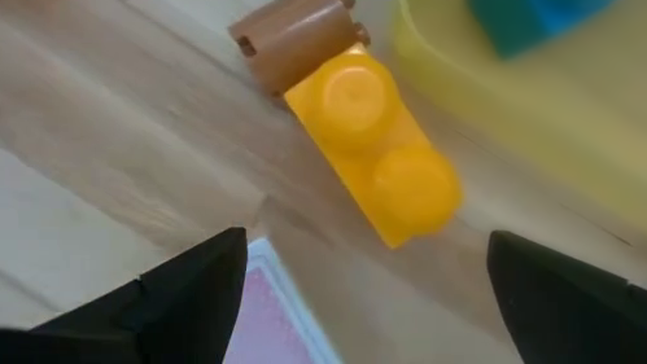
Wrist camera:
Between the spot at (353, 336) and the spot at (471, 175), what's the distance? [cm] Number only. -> 8.4
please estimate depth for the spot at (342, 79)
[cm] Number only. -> 12.0
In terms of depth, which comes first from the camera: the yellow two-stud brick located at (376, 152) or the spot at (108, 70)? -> yellow two-stud brick located at (376, 152)
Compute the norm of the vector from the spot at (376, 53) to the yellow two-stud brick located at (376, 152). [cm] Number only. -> 6.2
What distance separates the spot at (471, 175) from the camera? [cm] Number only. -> 17.6
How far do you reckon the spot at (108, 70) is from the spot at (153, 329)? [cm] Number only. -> 14.2
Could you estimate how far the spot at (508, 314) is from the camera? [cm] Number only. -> 9.6
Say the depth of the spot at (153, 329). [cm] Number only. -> 6.3
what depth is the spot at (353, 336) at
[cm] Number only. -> 18.1
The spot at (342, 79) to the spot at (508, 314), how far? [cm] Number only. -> 7.4
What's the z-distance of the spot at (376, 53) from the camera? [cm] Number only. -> 17.2
